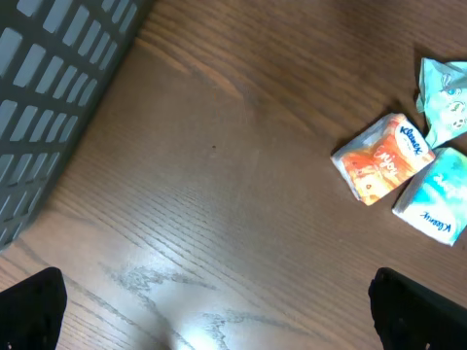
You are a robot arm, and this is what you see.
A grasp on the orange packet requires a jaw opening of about 7.5 centimetres.
